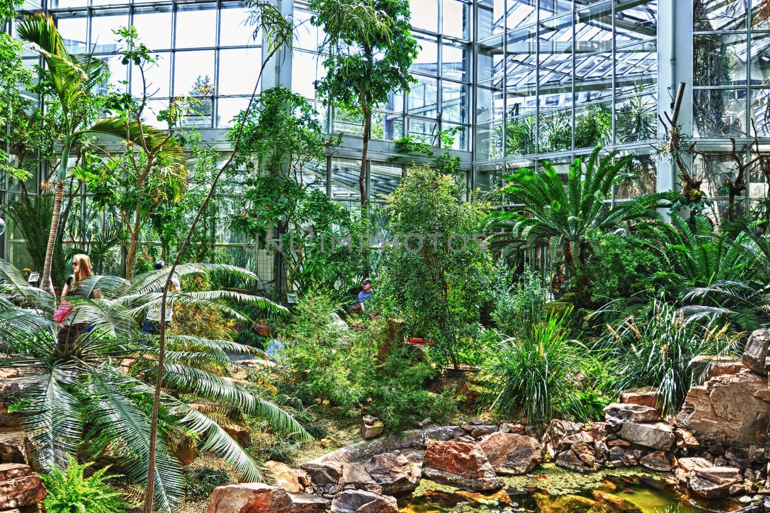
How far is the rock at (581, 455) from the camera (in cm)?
546.5
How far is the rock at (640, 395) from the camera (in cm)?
601.2
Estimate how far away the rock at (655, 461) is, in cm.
548.4
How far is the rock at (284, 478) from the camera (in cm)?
480.5
